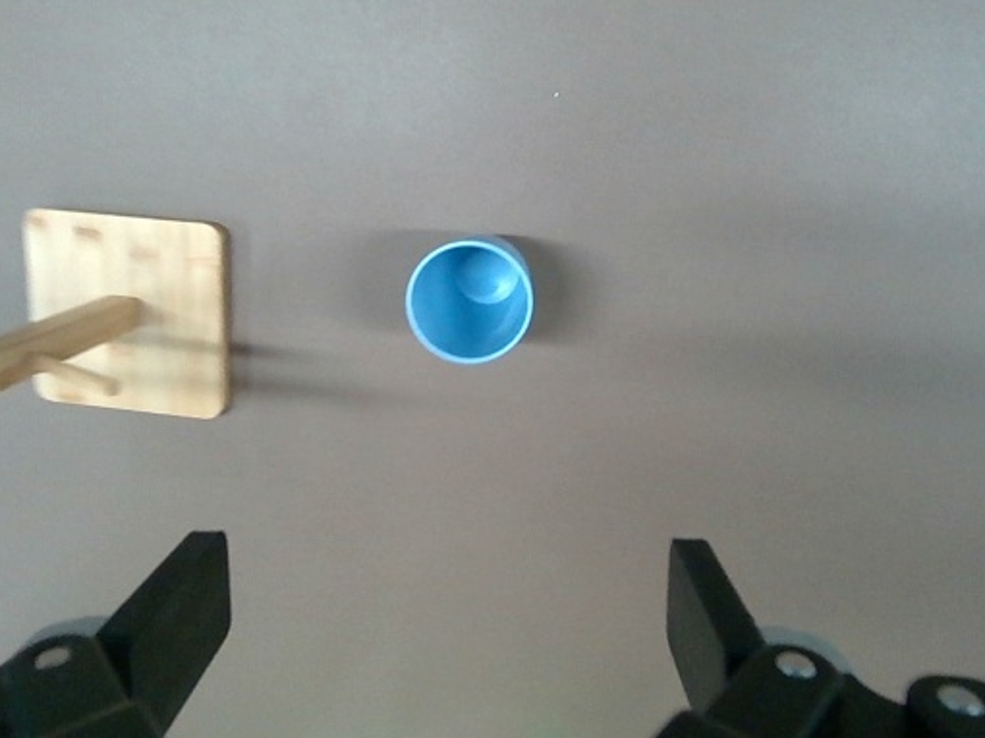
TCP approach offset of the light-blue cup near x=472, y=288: 40.4 centimetres
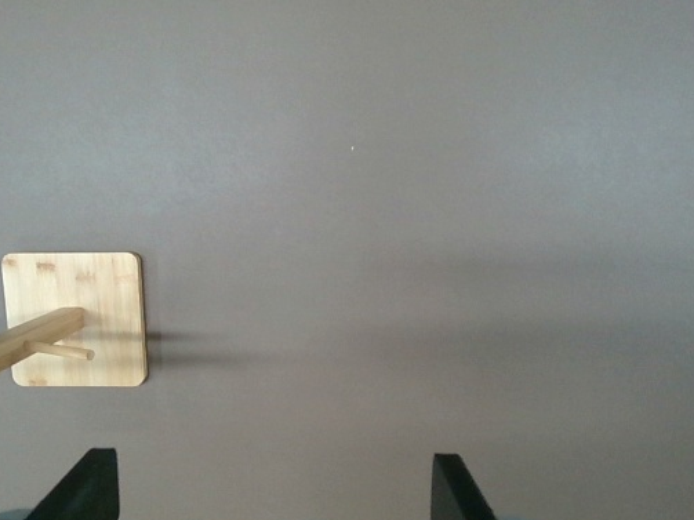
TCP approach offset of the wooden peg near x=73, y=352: 30.6 centimetres
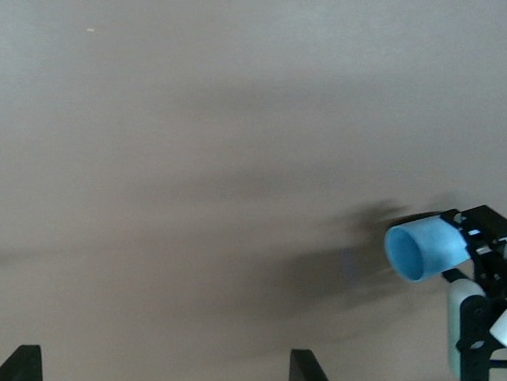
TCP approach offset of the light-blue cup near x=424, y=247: 33.6 centimetres
